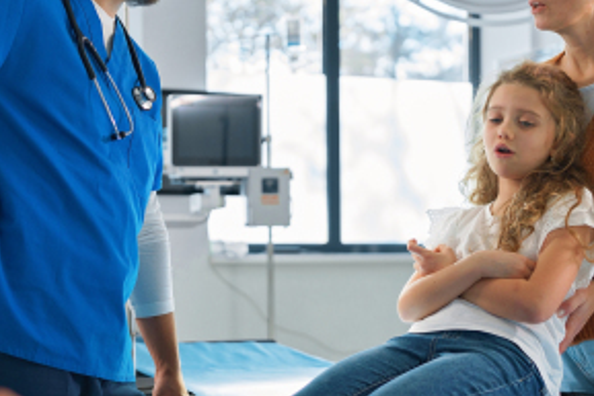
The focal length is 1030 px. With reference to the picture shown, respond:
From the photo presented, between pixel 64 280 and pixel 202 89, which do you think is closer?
pixel 64 280

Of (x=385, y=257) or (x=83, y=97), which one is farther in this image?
(x=385, y=257)

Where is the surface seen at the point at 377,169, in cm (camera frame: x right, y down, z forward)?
(43, -16, 551)

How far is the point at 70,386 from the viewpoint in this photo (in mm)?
1687

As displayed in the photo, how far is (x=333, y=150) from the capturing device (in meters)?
5.37

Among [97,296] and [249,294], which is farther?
[249,294]

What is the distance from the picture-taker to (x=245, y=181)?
4394mm

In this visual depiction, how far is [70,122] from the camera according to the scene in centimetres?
170

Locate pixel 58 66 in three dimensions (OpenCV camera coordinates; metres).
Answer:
(-0.40, -0.22, 1.70)

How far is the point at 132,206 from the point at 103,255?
0.41ft

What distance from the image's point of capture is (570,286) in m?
1.89

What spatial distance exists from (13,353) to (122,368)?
0.71ft

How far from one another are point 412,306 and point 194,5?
3043mm

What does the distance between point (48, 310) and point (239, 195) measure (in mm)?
3176

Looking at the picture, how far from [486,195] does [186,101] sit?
2.30 metres

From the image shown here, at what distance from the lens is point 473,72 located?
5826 millimetres

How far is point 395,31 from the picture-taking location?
5525 millimetres

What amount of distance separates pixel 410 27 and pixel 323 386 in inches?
153

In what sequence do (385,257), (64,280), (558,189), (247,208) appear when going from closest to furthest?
(64,280) → (558,189) → (247,208) → (385,257)

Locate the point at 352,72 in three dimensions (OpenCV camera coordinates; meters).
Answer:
(0.29, -0.66, 5.43)

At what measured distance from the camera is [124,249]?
5.80 feet

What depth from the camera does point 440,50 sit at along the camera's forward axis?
223 inches

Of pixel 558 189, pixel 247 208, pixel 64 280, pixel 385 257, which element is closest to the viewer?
pixel 64 280
